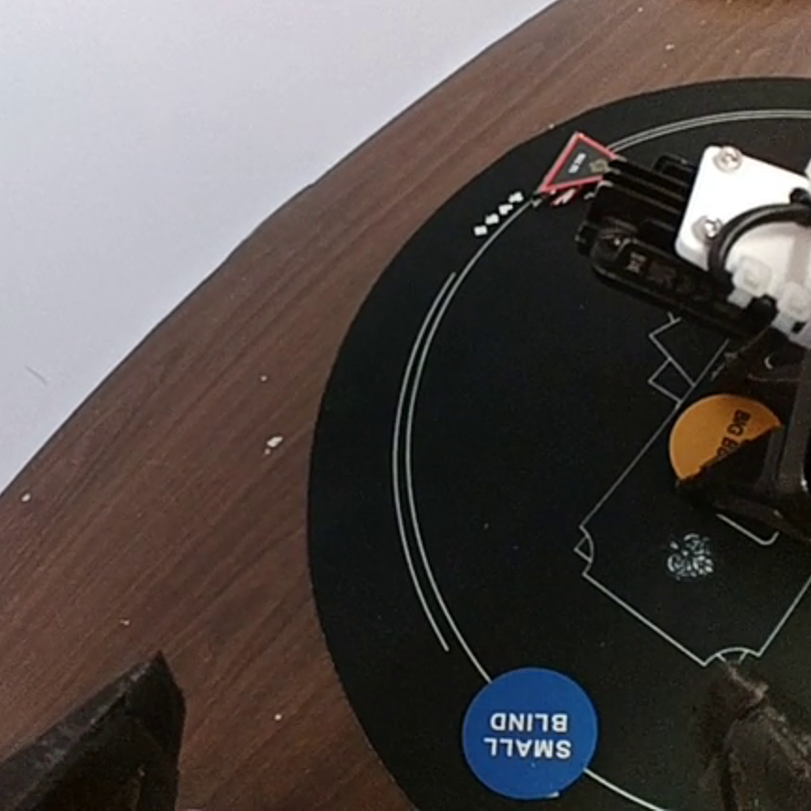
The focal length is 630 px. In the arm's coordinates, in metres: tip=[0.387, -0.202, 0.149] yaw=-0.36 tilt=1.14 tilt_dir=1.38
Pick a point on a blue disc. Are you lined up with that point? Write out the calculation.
Blue disc: pixel (530, 734)
Going straight down, the gripper lands at: (566, 760)
Error right in the picture ~ -0.012 m
Error up in the picture ~ 0.010 m
Picture right, in the arm's axes = (cos(yaw), sin(yaw)) = (cos(-0.36), sin(-0.36)) = (0.936, -0.352)
Picture up, in the arm's axes = (-sin(yaw), cos(yaw)) = (0.352, 0.936)
Move = error right * picture right + error up * picture up = -0.012 * (0.936, -0.352) + 0.010 * (0.352, 0.936) = (-0.008, 0.014) m
Target = tip + move = (0.387, -0.202) + (-0.008, 0.014) = (0.379, -0.188) m
Distance to move = sqrt((-0.008)**2 + 0.014**2) = 0.016 m
Lined up (within 0.02 m)? 0.016 < 0.02, so yes
